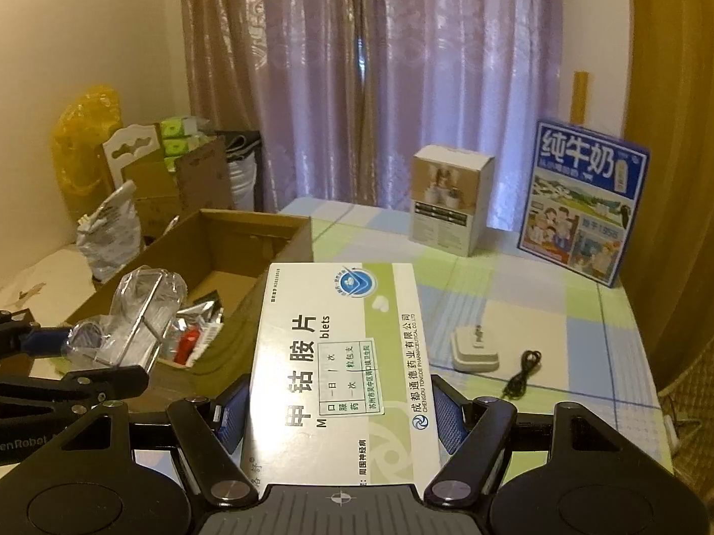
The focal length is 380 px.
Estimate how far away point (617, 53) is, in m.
0.532
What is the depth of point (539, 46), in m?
1.104
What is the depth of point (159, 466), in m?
0.329
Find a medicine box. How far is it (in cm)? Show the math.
Pixel: (341, 355)
Edges: (252, 375), (430, 379)
Size in the image = √((430 - 252)² + (379 - 375)²) = 178 px
True size ≈ 6.3 cm
Depth = focal length × true size / size in the image = 380 × 6.3 / 178 = 13.4 cm
